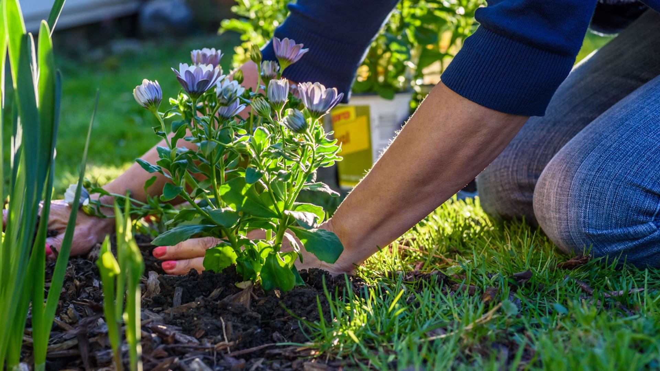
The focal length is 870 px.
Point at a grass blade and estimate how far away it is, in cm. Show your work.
Location: (69, 232)
Edges: (49, 319), (97, 90)
Apparent size = sqrt((97 - 49)^2 + (319 - 90)^2) = 234 px
Physical size: about 18.7 cm
Distance from the camera = focal length * physical size / apparent size = 870 * 18.7 / 234 = 69.5 cm
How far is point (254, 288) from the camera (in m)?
0.842
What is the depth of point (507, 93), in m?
0.813
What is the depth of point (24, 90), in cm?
65.4
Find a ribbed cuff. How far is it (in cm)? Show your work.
Location: (506, 73)
Edges: (449, 65), (561, 81)
Apparent size = sqrt((561 - 449)^2 + (81 - 65)^2) = 113 px
Physical size: about 10.6 cm
Distance from the camera = focal length * physical size / apparent size = 870 * 10.6 / 113 = 81.6 cm
